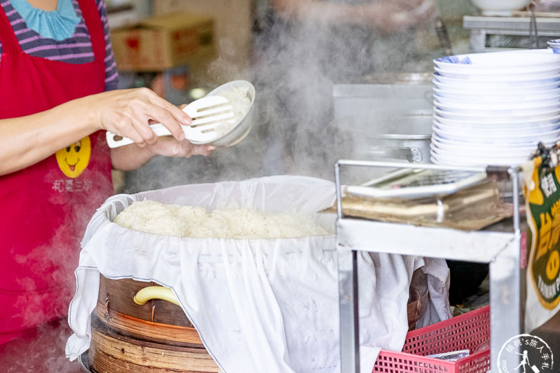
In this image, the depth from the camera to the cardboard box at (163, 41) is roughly 4.34 meters.
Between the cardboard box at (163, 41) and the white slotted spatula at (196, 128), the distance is 2.50 meters.
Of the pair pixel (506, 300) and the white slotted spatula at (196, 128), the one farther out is the white slotted spatula at (196, 128).
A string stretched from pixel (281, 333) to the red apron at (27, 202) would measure 0.65 meters.
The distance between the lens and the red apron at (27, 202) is 2.09 meters.
